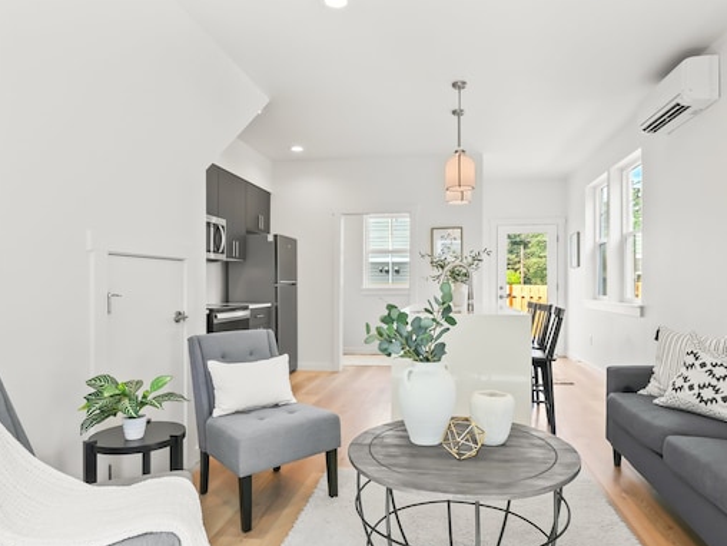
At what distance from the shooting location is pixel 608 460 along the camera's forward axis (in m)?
3.23

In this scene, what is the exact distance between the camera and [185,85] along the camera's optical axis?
3224 mm

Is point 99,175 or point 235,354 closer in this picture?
point 99,175

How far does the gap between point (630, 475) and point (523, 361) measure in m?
0.90

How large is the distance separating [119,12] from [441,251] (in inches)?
179

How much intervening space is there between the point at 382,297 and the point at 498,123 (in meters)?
3.69

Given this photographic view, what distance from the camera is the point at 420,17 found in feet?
10.5

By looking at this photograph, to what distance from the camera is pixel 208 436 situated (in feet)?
8.81

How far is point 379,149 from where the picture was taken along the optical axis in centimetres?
629

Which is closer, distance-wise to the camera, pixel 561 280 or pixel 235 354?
pixel 235 354

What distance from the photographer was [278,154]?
6.53 meters

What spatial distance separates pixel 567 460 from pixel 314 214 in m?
5.37

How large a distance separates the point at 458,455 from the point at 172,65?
2613 millimetres

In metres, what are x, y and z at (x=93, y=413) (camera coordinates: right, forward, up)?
(-1.04, 2.09, -0.54)

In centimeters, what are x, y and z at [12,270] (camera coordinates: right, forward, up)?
(-128, 199, 1)

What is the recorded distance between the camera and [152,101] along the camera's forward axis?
2.88 m

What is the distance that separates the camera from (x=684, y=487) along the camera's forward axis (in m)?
2.14

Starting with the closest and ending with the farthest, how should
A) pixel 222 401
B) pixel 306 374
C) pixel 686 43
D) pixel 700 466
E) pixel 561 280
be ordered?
1. pixel 700 466
2. pixel 222 401
3. pixel 686 43
4. pixel 306 374
5. pixel 561 280

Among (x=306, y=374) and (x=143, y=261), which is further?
(x=306, y=374)

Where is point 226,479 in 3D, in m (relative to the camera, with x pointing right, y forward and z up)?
(-0.77, 3.06, -1.17)

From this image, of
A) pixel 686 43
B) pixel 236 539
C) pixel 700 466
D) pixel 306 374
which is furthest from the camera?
pixel 306 374

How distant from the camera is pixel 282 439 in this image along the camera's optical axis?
2525 millimetres

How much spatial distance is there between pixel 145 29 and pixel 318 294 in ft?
13.9
